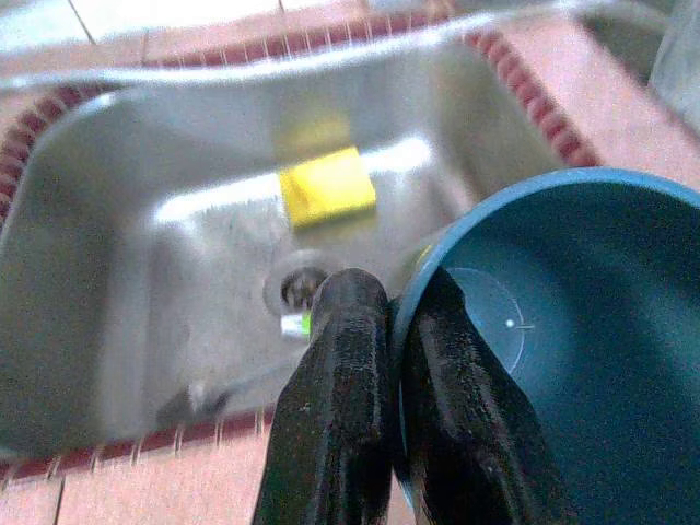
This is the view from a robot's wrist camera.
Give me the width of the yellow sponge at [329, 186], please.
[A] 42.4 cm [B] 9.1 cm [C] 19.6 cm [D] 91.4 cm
B
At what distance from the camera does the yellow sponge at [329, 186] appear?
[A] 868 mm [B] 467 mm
B
